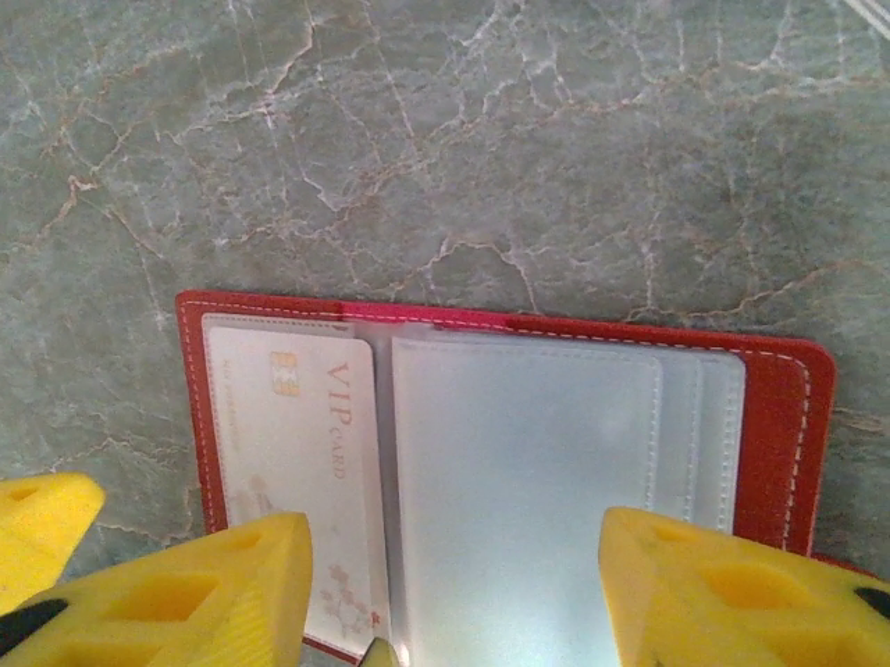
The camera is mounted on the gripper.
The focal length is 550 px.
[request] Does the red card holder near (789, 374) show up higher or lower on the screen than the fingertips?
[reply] higher
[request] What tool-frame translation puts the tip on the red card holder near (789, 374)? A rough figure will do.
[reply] 2in right, 1in up, 1in forward
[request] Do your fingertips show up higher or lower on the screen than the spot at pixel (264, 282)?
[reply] lower
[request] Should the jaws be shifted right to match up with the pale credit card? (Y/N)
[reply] N
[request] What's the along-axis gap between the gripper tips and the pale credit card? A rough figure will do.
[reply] approx. 2in
